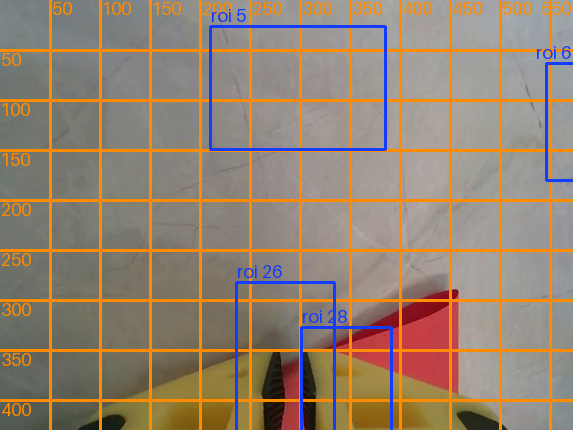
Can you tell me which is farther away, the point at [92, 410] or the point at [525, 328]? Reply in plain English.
Between the point at [92, 410] and the point at [525, 328], the greater distance from the camera belongs to the point at [525, 328].
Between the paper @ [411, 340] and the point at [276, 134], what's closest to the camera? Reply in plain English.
Of the paper @ [411, 340] and the point at [276, 134], the lower depth value goes to the point at [276, 134].
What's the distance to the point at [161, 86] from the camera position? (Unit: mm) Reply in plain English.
From the viewpoint of this photo, the point at [161, 86] is 71 millimetres away.
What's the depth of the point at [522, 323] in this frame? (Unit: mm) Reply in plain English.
The camera is separated from the point at [522, 323] by 153 millimetres.
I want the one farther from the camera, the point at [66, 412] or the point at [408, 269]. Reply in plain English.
Between the point at [66, 412] and the point at [408, 269], the object deeper in the scene is the point at [408, 269].
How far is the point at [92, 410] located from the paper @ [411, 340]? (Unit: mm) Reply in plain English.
The point at [92, 410] and the paper @ [411, 340] sit about 78 millimetres from each other.
